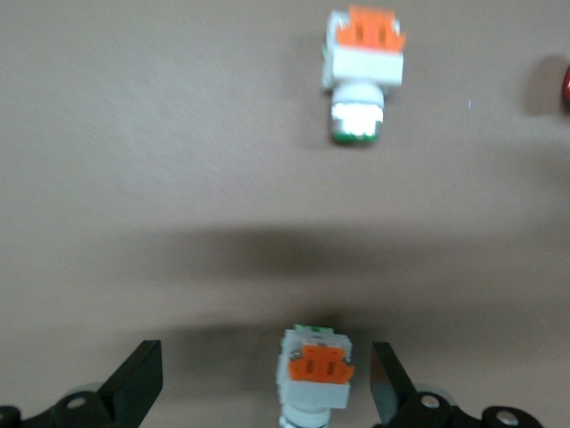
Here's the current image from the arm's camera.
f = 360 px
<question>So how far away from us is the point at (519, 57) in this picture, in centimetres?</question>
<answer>Estimated at 21.4 centimetres.</answer>
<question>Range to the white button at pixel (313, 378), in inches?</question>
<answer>Around 7.4 inches.</answer>
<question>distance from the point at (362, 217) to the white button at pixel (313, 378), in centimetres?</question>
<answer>roughly 9.4 centimetres</answer>
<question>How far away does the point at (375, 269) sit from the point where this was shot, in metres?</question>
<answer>The point at (375, 269) sits about 0.215 metres away.</answer>
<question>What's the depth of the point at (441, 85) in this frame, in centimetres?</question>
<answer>About 21.0 centimetres from the camera.</answer>
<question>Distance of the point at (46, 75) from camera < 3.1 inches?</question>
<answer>no</answer>
